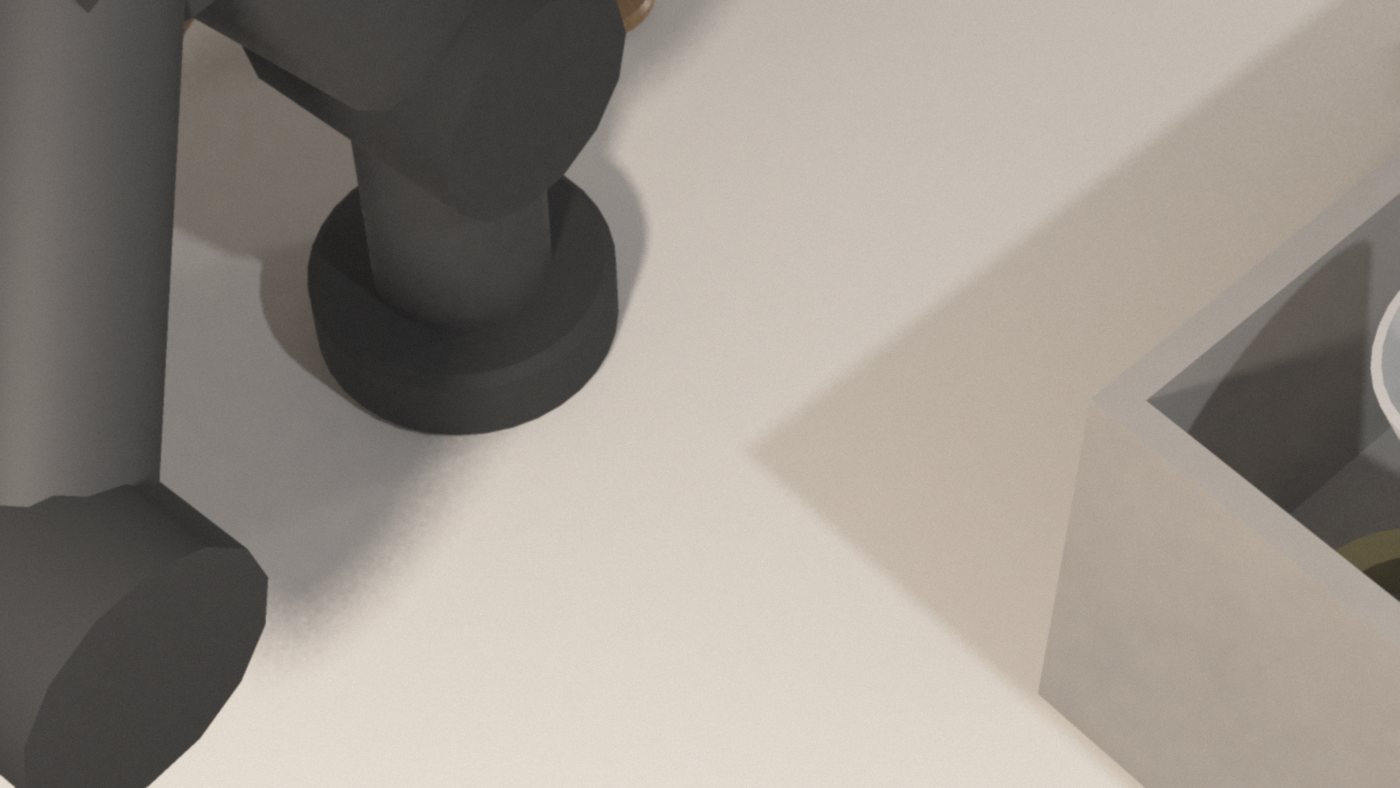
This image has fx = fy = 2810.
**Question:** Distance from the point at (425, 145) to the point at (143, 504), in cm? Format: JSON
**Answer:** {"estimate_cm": 20.2}

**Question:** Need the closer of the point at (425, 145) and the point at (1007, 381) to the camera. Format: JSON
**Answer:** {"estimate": "point at (425, 145)"}

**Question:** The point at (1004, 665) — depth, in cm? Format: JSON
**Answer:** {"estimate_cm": 95.8}

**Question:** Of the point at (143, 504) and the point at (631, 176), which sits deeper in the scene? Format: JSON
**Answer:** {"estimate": "point at (631, 176)"}

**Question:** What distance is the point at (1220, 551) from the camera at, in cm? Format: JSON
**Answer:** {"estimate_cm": 80.7}

